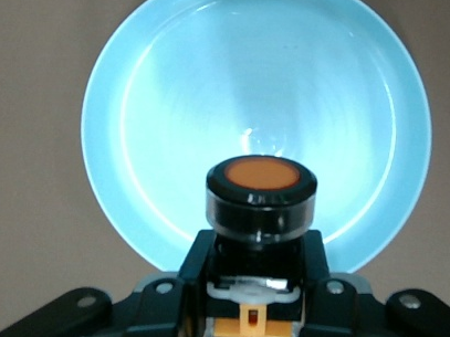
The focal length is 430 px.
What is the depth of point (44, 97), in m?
0.242
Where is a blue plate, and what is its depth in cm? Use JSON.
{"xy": [246, 59], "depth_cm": 23.2}
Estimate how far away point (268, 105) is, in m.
0.238
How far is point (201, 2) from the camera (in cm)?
21.9
